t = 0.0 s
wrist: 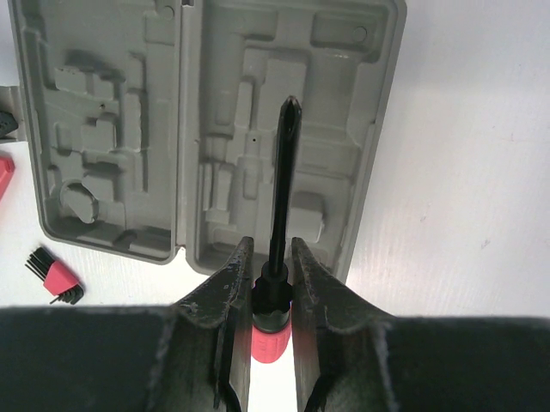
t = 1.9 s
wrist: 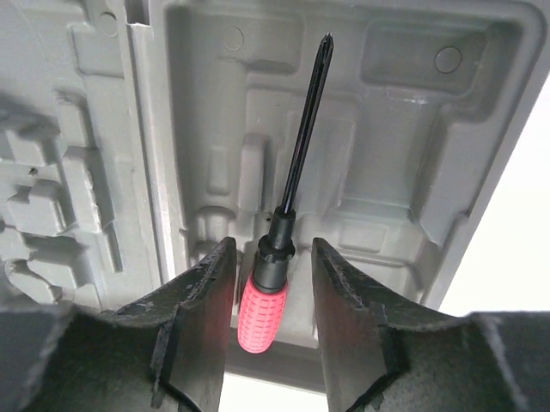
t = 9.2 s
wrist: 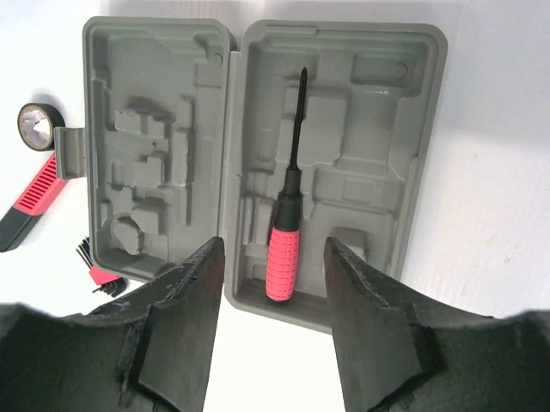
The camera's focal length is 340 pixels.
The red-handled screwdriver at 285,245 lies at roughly 231 mm from the camera.
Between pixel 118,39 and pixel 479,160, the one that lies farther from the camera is pixel 118,39.
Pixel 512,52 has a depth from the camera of 190 mm.
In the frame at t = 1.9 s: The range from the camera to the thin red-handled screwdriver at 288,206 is 132 mm.
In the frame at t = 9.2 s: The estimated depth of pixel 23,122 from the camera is 300 mm.
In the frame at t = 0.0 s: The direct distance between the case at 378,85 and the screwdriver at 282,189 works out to 115 mm.
